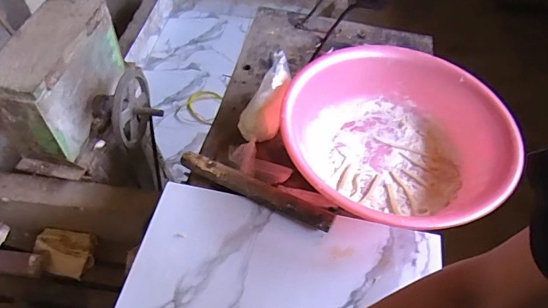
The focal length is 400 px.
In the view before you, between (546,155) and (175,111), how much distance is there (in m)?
1.833

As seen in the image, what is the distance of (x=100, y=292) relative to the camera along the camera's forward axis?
997 mm

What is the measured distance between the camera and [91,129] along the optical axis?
3.357 ft

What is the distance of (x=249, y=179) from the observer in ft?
2.388

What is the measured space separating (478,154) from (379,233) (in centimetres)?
25.4

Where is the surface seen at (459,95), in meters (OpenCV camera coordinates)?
(0.387, -0.123, 0.843)

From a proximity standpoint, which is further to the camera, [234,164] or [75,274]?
[75,274]

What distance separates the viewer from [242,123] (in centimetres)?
80.7

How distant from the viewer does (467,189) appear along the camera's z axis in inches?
28.90

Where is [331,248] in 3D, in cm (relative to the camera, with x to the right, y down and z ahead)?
(9.9, 16.0, 68.2)

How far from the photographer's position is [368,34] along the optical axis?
1.093 meters

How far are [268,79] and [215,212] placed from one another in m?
0.302

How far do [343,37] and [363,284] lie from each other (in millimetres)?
693

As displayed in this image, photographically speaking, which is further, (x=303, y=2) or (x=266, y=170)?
(x=303, y=2)

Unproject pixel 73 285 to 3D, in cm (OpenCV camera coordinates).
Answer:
(-50.2, 32.9, 99.2)

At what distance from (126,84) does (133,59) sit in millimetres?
1171

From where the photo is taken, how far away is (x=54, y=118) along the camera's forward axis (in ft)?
2.855

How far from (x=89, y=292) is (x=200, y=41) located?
170.9 cm

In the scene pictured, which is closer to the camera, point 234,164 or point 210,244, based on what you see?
point 210,244

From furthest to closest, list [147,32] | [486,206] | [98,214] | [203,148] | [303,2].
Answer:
[303,2]
[147,32]
[98,214]
[203,148]
[486,206]

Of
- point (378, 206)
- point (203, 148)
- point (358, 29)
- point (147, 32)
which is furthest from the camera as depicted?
point (147, 32)

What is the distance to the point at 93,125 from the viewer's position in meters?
1.023

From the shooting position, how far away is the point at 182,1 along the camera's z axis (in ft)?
8.373
